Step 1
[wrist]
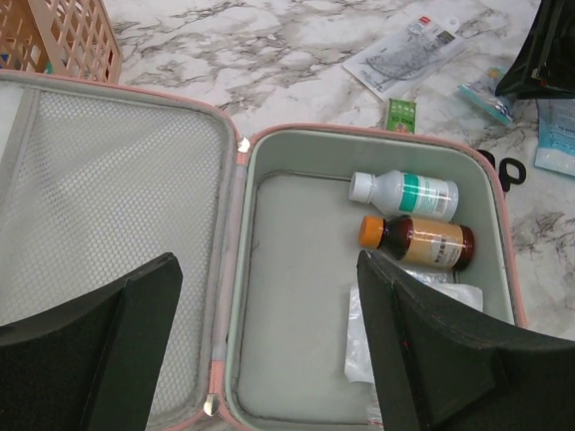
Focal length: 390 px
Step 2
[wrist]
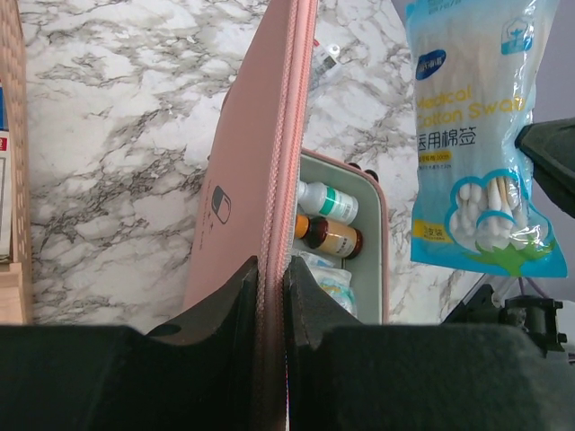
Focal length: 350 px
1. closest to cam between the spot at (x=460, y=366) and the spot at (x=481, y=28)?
The spot at (x=460, y=366) is closest.
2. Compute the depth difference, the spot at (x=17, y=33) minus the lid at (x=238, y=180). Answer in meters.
That's about 0.155 m.
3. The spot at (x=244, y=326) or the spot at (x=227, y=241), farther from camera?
The spot at (x=227, y=241), I'd say.
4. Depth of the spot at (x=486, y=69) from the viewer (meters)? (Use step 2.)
Around 0.185 m.
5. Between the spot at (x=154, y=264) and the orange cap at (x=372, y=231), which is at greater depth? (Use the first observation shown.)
Farther: the orange cap at (x=372, y=231)
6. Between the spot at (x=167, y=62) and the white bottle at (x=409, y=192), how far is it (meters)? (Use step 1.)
Best guess: 0.323 m.
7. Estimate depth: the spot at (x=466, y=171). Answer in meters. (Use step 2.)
About 0.198 m.
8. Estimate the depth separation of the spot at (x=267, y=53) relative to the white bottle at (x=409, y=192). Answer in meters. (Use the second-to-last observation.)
0.122 m.
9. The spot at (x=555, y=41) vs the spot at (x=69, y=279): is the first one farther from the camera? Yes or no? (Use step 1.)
Yes.
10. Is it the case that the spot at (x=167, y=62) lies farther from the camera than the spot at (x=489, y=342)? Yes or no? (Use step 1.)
Yes.
